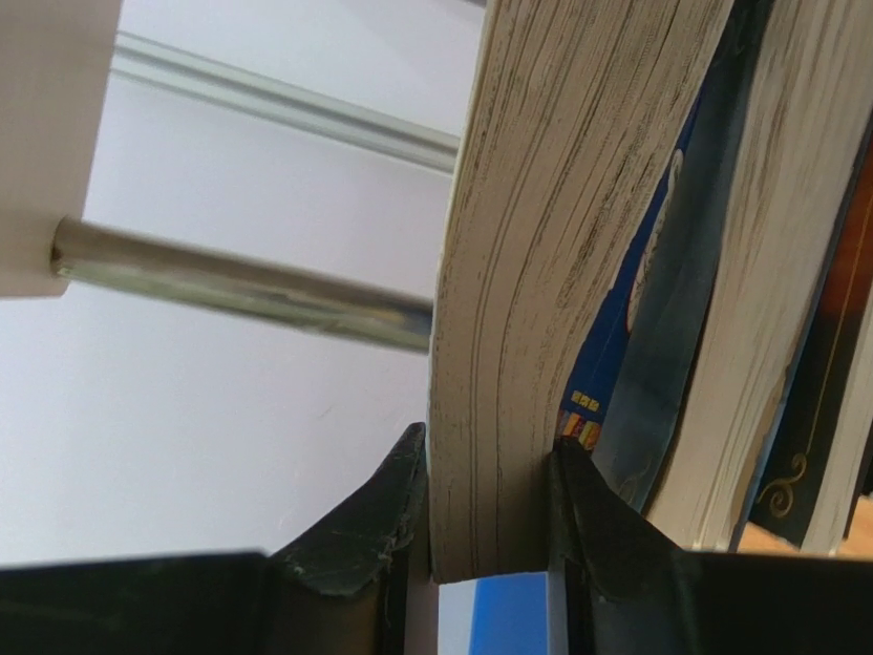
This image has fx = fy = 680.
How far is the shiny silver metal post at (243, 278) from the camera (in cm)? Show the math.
Physical size ≈ 2.3 cm
Endpoints: (236, 313), (248, 259)
Apparent size = √((248 − 236)² + (313 − 259)²) = 55 px
Depth = focal length × physical size / apparent size = 680 × 2.3 / 55 = 28.4 cm
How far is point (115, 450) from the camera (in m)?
0.621
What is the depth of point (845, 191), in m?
0.172
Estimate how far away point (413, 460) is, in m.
0.125
